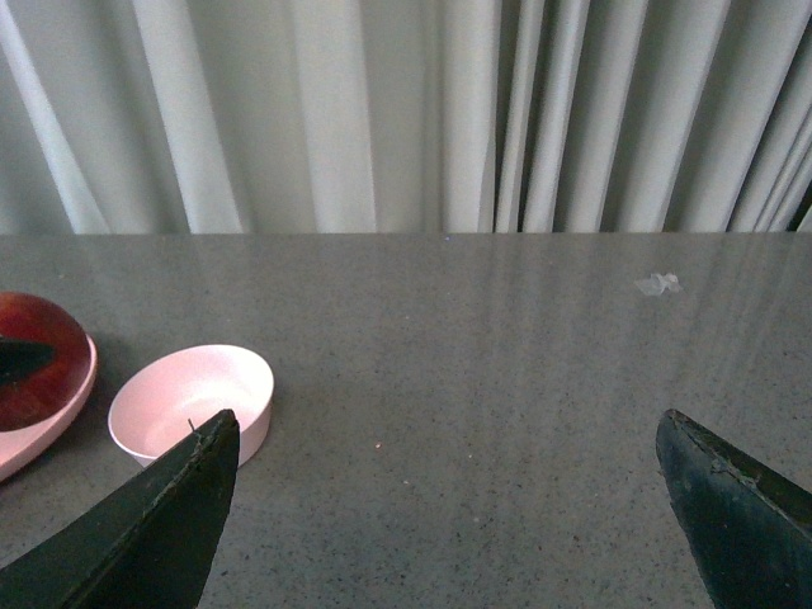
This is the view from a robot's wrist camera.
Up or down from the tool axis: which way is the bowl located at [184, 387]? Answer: down
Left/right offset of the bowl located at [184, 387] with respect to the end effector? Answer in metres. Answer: 0.19 metres left
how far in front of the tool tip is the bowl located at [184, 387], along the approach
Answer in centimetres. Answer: 26 centimetres
